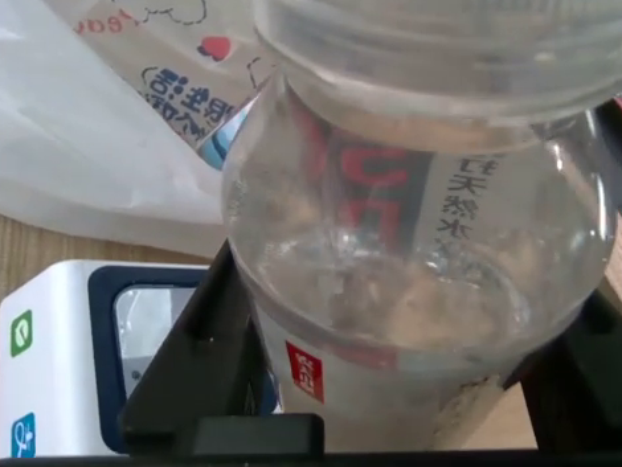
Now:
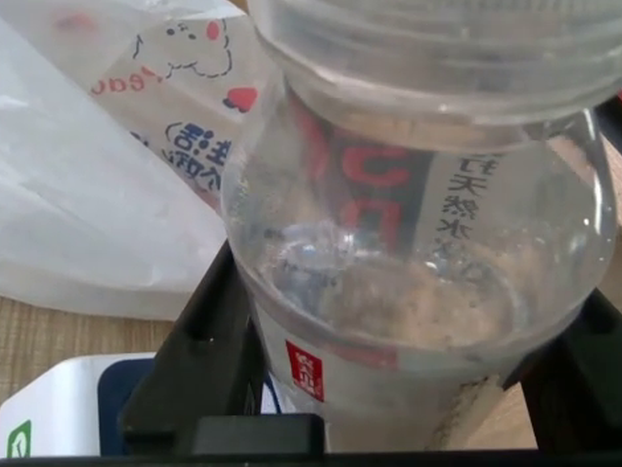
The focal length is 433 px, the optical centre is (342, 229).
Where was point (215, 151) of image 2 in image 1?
[189, 97]
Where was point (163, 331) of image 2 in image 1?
[140, 254]
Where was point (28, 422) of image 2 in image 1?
[29, 311]
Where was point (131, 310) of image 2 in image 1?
[112, 232]
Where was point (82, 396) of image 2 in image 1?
[75, 290]
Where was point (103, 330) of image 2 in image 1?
[87, 249]
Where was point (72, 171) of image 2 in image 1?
[63, 100]
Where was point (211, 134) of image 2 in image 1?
[185, 80]
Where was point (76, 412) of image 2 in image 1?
[69, 302]
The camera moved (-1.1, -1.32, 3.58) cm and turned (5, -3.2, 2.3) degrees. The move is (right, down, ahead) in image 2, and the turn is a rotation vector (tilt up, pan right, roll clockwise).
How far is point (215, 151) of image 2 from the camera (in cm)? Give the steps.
In image 1: (189, 97)
Lens distortion: small
Without the rotation = (189, 97) rotated by (-5, 3.2, -2.3) degrees = (214, 145)
Shift in y = 145 - 151 = -6 px, too small to triangulate
Depth ≈ 35.0 cm
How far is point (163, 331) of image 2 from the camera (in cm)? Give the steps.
In image 1: (140, 254)
Lens distortion: small
Without the rotation = (140, 254) rotated by (-5, 3.2, -2.3) degrees = (169, 299)
Shift in y = 299 - 331 = -32 px
Pixels from centre = 299 - 229 = 70 px
Depth = (focal length × move down - pixels from centre × move ahead) / shift = (433 × (-1.32) - 70 × 3.58) / (-32) = (-571.56 - 250.6) / (-32) = -822.16 / (-32) = 25.7 cm
